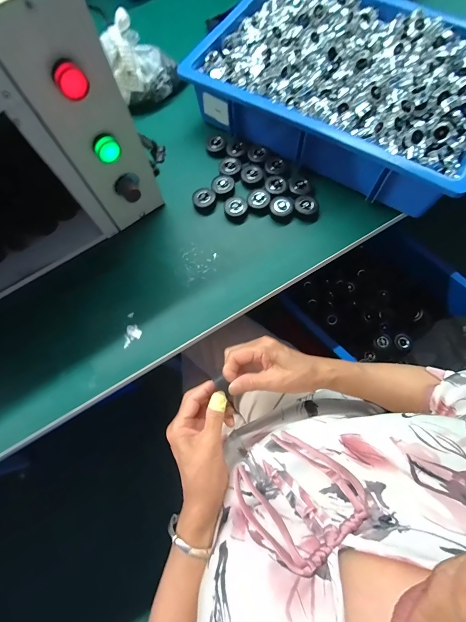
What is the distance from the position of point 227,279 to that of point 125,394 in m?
0.370

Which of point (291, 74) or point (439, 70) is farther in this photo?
point (291, 74)

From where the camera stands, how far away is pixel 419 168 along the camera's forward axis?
378mm

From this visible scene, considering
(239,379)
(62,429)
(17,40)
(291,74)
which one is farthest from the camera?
(62,429)

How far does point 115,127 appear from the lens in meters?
0.342

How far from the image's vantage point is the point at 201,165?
514mm

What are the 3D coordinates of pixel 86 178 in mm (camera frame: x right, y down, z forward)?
(-183, -165, 374)

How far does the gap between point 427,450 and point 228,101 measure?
0.514m

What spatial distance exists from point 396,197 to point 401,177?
1.74 inches

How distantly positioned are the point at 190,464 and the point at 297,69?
57.7cm

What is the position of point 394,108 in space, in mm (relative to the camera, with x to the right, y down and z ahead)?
(215, -268, 398)

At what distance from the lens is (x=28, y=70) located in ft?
0.850

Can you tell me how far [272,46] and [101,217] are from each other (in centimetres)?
37.0

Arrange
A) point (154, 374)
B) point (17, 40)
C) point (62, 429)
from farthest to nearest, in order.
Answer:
point (154, 374)
point (62, 429)
point (17, 40)

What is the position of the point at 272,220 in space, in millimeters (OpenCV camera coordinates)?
(63, -144, 477)

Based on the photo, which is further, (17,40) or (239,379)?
(239,379)

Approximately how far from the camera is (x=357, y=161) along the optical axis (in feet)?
1.353

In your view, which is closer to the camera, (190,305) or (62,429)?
(190,305)

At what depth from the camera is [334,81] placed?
1.445ft

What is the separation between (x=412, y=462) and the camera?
269 millimetres

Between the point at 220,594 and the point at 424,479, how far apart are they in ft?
0.655

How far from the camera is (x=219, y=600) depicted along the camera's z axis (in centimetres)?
25.6

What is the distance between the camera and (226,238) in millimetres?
467
